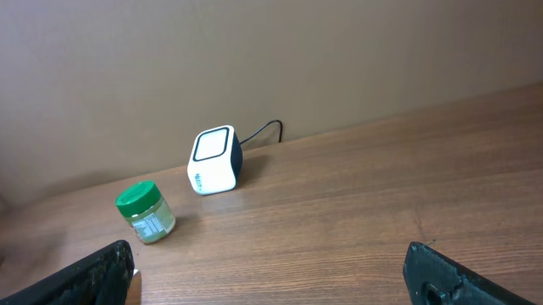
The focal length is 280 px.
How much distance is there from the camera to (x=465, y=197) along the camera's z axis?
337mm

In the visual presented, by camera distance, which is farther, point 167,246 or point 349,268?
point 167,246

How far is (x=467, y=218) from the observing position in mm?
310

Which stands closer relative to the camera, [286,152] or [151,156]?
[286,152]

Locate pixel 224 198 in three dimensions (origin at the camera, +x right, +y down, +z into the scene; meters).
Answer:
(-0.084, 0.083, 0.508)

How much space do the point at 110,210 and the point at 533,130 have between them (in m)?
0.778

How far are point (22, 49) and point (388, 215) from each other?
0.831 metres

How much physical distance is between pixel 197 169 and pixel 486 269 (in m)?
0.428

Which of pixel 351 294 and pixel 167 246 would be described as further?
pixel 167 246

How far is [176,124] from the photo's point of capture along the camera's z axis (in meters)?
0.673

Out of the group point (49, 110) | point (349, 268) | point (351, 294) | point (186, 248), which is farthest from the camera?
point (49, 110)

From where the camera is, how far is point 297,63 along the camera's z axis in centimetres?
56.9

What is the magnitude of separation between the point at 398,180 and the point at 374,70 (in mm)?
253

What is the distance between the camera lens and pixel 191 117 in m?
0.659

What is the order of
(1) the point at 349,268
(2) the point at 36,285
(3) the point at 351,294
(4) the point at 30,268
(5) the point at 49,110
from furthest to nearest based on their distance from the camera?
(5) the point at 49,110
(4) the point at 30,268
(1) the point at 349,268
(3) the point at 351,294
(2) the point at 36,285

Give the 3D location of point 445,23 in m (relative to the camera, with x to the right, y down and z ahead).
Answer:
(0.310, -0.230, 0.499)

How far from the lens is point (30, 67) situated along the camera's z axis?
0.653 m

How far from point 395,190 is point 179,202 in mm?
385

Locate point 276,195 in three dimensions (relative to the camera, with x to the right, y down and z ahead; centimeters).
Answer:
(0.8, 7.1, 46.3)

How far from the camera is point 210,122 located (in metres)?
0.658

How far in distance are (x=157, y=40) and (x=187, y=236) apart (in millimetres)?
408

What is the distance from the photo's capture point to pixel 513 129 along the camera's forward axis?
423mm

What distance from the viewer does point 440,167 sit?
0.398 metres
